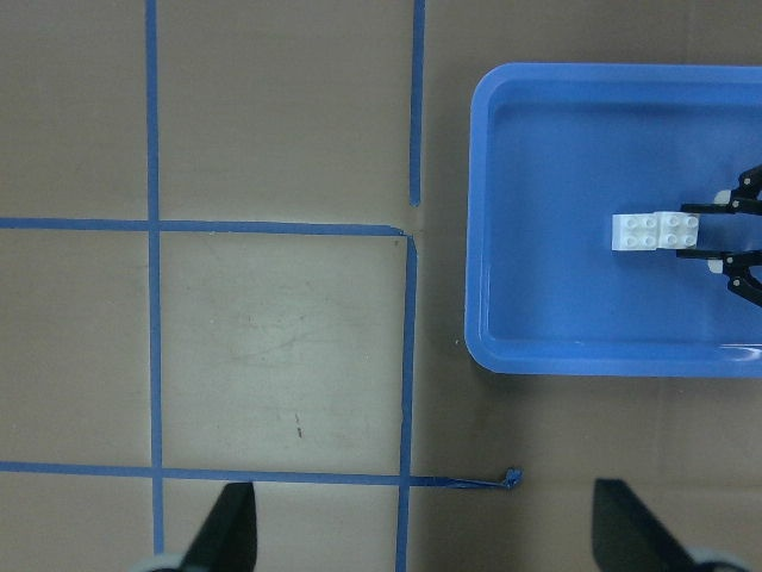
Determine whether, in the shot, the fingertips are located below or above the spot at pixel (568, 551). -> above
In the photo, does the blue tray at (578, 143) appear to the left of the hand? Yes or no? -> no
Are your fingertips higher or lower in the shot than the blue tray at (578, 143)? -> lower
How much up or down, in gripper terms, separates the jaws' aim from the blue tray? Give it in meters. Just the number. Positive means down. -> -0.148
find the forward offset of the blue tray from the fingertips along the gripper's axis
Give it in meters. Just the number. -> 0.355
